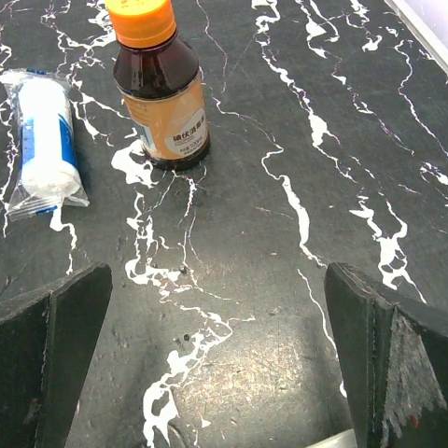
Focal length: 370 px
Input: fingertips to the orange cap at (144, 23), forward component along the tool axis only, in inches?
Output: 3.5 in
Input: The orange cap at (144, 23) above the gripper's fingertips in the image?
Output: yes
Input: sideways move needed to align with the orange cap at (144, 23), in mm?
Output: left 31 mm
